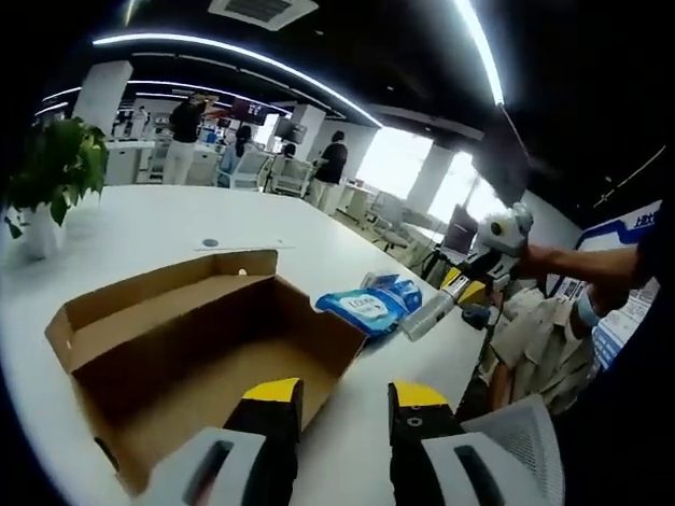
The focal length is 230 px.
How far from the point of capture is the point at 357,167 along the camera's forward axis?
5.010 meters

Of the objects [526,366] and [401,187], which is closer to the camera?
[526,366]

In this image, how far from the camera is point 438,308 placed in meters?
0.272

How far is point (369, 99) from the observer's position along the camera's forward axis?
3.834 meters

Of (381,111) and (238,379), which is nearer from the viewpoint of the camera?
(238,379)

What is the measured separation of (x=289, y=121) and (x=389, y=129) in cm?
254.0

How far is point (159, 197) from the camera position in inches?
23.82

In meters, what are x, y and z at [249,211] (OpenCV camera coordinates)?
(-0.321, -0.156, 0.776)

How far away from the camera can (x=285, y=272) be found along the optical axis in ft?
1.637

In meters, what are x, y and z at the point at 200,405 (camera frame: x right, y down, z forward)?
(-0.150, 0.157, 0.169)

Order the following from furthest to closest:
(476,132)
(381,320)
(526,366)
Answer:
1. (476,132)
2. (526,366)
3. (381,320)

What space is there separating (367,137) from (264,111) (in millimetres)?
2903

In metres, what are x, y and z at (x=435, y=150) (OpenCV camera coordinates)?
(1.954, -2.152, 3.994)

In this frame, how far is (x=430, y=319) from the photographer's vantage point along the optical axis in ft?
0.882

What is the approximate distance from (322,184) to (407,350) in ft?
10.783

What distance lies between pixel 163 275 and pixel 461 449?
0.393 m

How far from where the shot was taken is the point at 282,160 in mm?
2912

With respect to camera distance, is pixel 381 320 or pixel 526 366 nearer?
pixel 381 320

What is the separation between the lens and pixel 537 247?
27.7cm

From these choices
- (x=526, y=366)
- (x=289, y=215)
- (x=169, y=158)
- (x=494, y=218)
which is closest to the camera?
(x=494, y=218)

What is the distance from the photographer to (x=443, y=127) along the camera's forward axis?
10.885 feet

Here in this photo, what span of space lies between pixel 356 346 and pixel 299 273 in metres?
0.291

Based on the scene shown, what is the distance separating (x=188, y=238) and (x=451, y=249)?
1060mm
